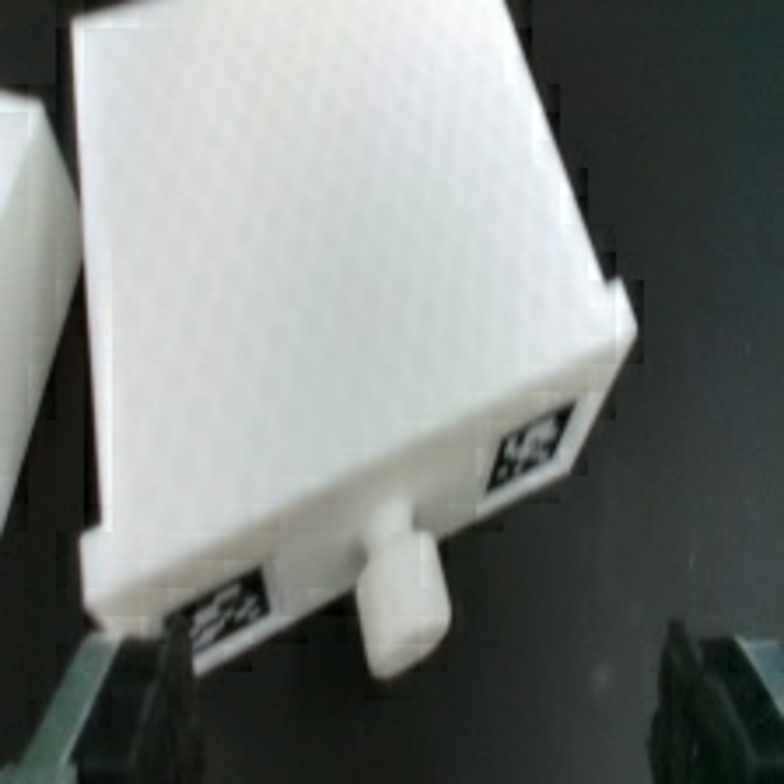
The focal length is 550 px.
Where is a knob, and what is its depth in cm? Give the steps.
Position in the image: (397, 596)
Opposite edges: (353, 595), (443, 579)
Size in pixels = √((443 − 353)² + (595 − 579)²) = 91 px
Real size ≈ 2.0 cm
Distance = focal length × real size / size in pixels = 550 × 2.0 / 91 = 12.1 cm
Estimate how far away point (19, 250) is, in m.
0.132
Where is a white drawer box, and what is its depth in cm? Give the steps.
Position in the image: (334, 299)
Opposite edges: (91, 342), (633, 332)
Size in pixels = √((633 − 91)² + (342 − 332)²) = 542 px
Real size ≈ 11.4 cm
Distance = focal length × real size / size in pixels = 550 × 11.4 / 542 = 11.6 cm
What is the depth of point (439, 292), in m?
0.120
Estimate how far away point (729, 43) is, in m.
0.207
